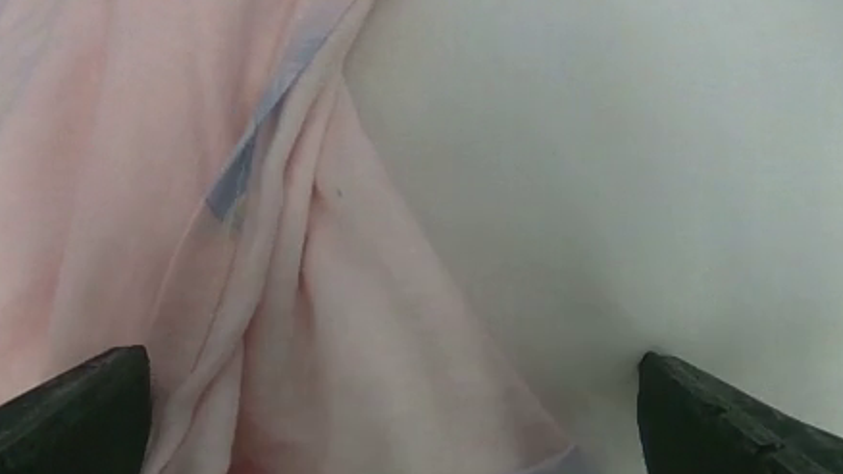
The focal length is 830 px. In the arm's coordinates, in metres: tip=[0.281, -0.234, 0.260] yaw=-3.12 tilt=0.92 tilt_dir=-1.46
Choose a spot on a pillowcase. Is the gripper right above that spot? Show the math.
Pillowcase: pixel (168, 191)
Going straight down, the gripper lands at: (391, 373)
Offset right in the picture ≈ -0.037 m
Offset up in the picture ≈ 0.032 m
Picture right, in the arm's axes = (cos(yaw), sin(yaw)) = (cos(-3.12), sin(-3.12)) = (-1.000, -0.022)
Picture up, in the arm's axes = (-sin(yaw), cos(yaw)) = (0.022, -1.000)
Move = offset right × picture right + offset up × picture up = -0.037 × (-1.000, -0.022) + 0.032 × (0.022, -1.000) = (0.038, -0.031) m
New position = tip + move = (0.281, -0.234) + (0.038, -0.031) = (0.319, -0.265) m
Distance to move = √(0.038² + (-0.031)²) = 0.049 m
Lined up (within 0.02 m)? 0.049 ≥ 0.02, so no
